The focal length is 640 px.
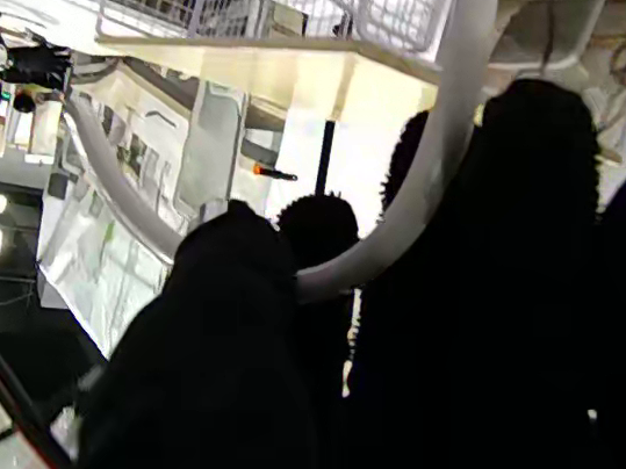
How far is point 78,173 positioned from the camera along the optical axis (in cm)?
307.0

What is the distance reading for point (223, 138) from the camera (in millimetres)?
1821

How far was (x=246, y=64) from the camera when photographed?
40.6 cm

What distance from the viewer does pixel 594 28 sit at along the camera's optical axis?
0.804 meters

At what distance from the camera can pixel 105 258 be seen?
248.8cm

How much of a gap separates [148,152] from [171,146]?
0.204 metres

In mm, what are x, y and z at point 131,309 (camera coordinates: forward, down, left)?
(2166, 246, 589)

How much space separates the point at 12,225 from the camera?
6499 mm

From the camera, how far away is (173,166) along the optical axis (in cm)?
209.0

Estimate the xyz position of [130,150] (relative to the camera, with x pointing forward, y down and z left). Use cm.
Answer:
(247.7, -32.1, 68.2)

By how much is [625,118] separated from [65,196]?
2.901 m

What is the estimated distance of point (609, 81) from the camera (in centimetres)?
76.3
